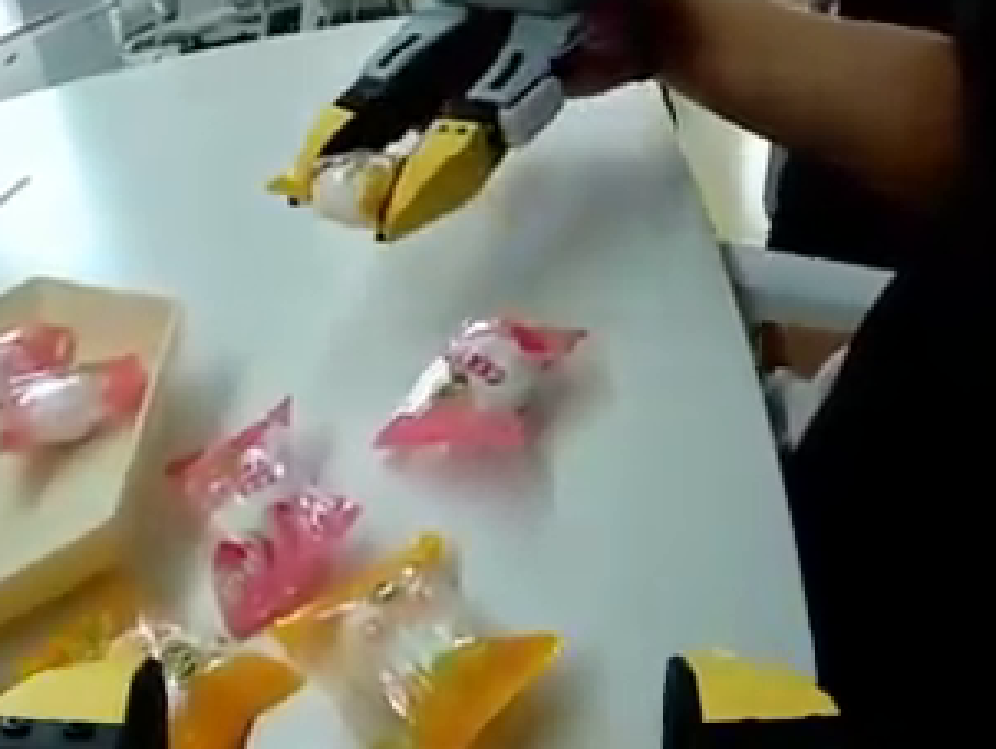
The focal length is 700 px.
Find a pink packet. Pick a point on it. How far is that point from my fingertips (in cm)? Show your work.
Where the fingertips would meet: at (402, 598), depth ≈ 12.4 cm
Pink packet: at (469, 404), depth ≈ 21.4 cm
Forward = object depth − fingertip depth = 21.4 − 12.4 = 9.0 cm
Right of the fingertips ≈ 1.9 cm
Down from the fingertips ≈ -2.7 cm
Straight-line distance = √(forward² + right² + down²) = √(9.0² + 1.9² + (-2.7)²) = 9.6 cm
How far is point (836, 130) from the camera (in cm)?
30.0
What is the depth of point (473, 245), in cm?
33.3
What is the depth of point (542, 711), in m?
0.148
